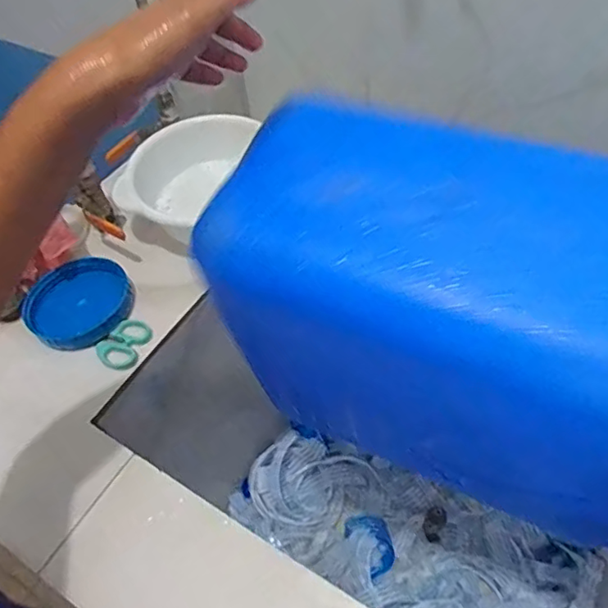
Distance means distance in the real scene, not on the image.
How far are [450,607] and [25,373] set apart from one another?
656 mm

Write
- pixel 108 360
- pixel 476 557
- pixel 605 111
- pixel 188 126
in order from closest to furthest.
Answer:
pixel 605 111 → pixel 108 360 → pixel 188 126 → pixel 476 557

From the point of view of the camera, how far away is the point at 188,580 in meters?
0.486

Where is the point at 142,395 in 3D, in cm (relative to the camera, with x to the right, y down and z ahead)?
(-18.7, 10.6, 63.6)

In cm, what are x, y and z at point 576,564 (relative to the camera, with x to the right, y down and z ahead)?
(37.9, 36.3, 76.6)

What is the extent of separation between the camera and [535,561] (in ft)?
2.614

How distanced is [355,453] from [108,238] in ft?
1.684

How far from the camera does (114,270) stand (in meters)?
0.671

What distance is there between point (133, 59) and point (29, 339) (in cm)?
43.8

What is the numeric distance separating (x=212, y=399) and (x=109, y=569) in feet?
0.962

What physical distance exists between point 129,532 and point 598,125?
1.973 ft

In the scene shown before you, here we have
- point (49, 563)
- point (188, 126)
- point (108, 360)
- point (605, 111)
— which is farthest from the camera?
point (188, 126)

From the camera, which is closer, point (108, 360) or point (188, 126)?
point (108, 360)

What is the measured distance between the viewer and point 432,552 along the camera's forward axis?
32.89 inches

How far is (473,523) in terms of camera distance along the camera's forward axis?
0.841m

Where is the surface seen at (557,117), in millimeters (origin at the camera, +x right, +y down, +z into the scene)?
(263, -194, 571)

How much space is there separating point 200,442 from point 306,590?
0.337m

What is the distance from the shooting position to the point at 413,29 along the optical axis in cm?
61.6

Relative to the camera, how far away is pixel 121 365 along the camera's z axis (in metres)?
0.605

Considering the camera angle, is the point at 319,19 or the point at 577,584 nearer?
the point at 319,19

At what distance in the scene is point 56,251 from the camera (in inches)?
25.27

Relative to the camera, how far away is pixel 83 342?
61.6 cm

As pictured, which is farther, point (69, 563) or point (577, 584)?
point (577, 584)
